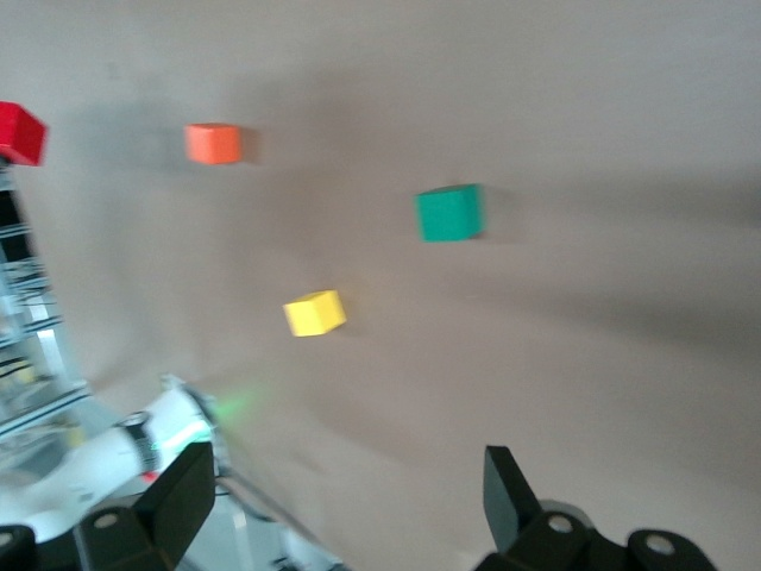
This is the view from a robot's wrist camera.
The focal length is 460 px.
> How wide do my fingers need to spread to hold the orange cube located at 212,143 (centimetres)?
The orange cube located at 212,143 is approximately 7.5 centimetres in width.
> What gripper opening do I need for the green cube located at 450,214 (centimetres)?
In reality, the green cube located at 450,214 is 6.7 centimetres wide.
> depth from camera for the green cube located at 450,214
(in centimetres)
The camera is separated from the green cube located at 450,214 by 44.9 centimetres.
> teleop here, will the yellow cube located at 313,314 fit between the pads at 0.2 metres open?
yes
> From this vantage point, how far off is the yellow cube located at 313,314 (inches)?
The yellow cube located at 313,314 sits 24.6 inches from the camera.
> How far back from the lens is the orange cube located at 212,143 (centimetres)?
The depth of the orange cube located at 212,143 is 63.8 centimetres.
